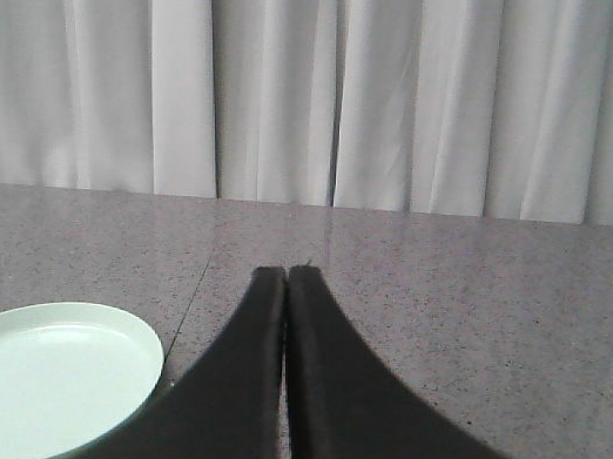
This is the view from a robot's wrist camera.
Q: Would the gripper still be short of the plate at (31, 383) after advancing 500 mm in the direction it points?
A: No.
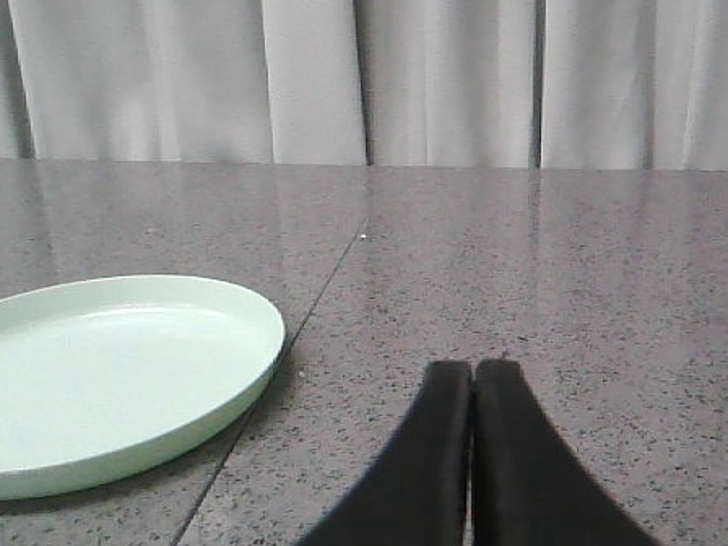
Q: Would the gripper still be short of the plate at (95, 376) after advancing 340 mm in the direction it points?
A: No.
